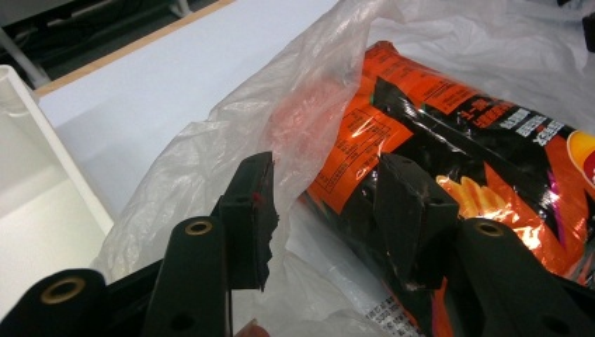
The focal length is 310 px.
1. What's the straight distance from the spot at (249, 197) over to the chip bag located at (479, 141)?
13.6 cm
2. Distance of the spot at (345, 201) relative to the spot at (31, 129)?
22.4 cm
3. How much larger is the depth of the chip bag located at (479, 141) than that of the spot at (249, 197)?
8.1 cm
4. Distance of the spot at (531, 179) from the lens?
14.4 cm
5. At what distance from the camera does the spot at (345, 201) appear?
16.2 cm
